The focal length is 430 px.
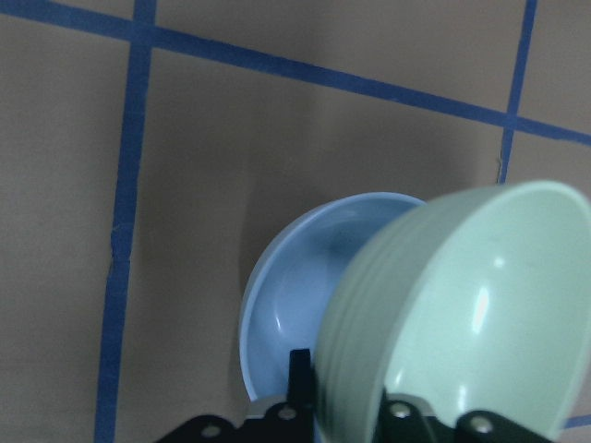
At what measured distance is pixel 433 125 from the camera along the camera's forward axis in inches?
10.71

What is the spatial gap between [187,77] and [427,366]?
18.8cm

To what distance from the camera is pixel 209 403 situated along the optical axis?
0.244 metres

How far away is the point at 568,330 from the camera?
0.653ft

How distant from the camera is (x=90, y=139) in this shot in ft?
0.663

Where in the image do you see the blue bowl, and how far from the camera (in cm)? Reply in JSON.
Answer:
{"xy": [295, 314], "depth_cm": 24.4}

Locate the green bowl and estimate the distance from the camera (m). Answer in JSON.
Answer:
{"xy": [462, 314], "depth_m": 0.218}

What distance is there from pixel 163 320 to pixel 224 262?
4.4cm

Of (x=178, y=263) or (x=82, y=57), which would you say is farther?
(x=178, y=263)

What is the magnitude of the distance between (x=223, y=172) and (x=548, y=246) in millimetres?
159

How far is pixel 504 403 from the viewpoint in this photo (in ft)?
0.682

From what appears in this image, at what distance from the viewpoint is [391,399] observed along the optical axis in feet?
0.396

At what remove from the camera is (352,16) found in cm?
24.1

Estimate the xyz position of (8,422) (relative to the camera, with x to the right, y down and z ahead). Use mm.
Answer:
(-141, 97, 207)

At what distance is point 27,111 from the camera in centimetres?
19.1

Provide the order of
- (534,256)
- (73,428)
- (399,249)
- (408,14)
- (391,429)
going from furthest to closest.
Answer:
(408,14), (73,428), (534,256), (399,249), (391,429)

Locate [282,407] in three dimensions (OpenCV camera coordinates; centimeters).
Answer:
(-0.4, 5.0, 11.6)

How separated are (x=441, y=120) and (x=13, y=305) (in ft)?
0.851

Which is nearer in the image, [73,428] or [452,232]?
[452,232]
